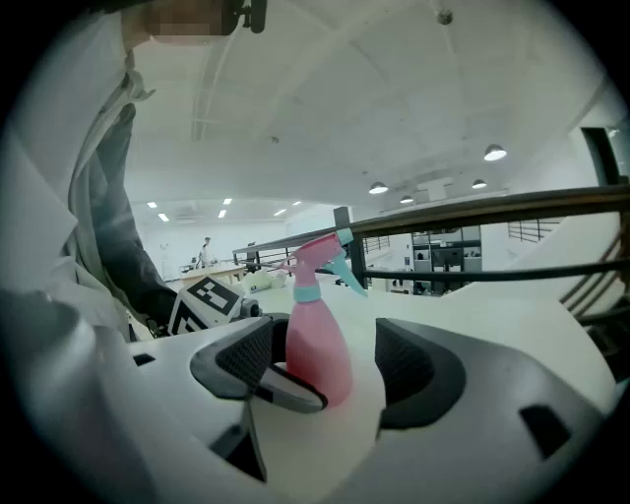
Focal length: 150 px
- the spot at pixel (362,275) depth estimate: 66 cm
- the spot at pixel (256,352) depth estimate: 7 cm
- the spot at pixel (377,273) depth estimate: 62 cm
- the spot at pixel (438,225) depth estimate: 41 cm
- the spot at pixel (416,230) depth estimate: 48 cm
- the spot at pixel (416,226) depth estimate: 47 cm
